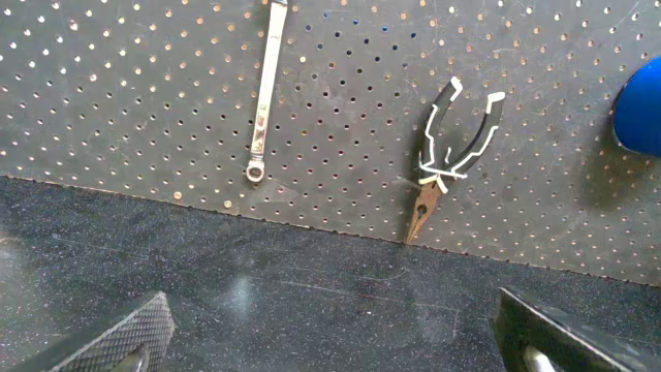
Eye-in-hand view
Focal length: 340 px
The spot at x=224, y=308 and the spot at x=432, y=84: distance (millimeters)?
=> Best guess: 261 millimeters.
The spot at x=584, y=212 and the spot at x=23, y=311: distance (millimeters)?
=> Best guess: 509 millimeters.
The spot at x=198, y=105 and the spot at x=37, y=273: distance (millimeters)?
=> Best guess: 183 millimeters.
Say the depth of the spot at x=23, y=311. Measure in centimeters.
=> About 22.6 centimeters.
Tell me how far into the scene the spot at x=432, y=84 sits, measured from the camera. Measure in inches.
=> It's 12.0 inches away.
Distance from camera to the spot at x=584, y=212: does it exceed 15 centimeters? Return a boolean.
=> True
